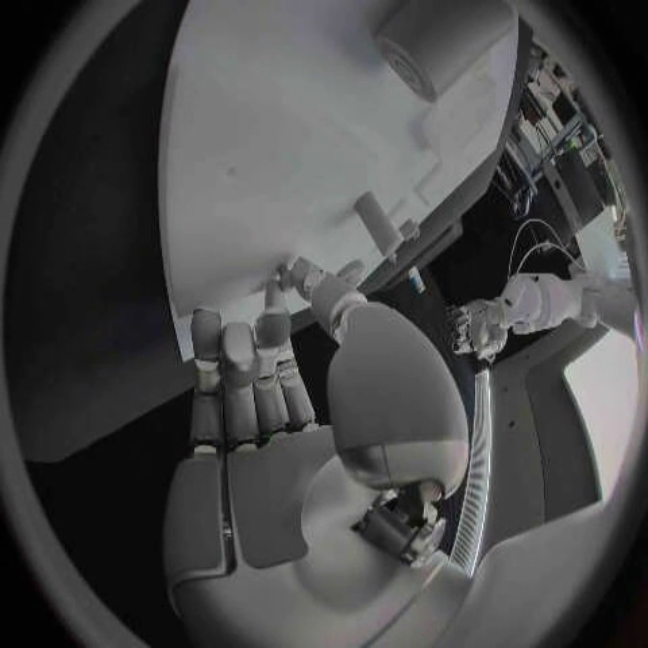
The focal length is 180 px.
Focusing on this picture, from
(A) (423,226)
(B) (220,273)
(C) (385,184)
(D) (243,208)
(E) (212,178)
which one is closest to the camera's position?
(E) (212,178)

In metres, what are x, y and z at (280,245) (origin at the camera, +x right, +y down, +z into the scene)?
(-0.026, -0.042, 0.115)

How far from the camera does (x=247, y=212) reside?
76mm

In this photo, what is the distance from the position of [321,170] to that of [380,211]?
4.7 centimetres

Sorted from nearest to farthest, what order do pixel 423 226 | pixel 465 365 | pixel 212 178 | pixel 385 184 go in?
1. pixel 212 178
2. pixel 385 184
3. pixel 423 226
4. pixel 465 365

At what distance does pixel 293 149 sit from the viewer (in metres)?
0.063

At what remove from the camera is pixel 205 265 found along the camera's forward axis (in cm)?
8.3

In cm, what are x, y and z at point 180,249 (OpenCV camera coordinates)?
(-6.0, -2.6, 6.2)

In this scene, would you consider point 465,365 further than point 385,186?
Yes

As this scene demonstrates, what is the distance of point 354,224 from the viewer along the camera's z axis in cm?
16.0

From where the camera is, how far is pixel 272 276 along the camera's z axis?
141 millimetres

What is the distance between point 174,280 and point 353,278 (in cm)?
23.5

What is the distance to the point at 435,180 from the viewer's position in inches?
6.35

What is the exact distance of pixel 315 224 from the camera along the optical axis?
122 millimetres

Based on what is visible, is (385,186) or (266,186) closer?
(266,186)

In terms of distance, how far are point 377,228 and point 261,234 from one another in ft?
0.240

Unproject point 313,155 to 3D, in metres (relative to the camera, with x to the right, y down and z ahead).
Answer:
(-0.002, -0.064, 0.072)

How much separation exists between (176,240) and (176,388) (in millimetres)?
264

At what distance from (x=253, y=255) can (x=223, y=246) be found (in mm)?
25

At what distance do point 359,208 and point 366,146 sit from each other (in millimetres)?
35

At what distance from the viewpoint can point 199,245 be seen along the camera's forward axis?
0.228 feet

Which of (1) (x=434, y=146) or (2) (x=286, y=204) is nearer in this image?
(2) (x=286, y=204)

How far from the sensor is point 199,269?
81 mm
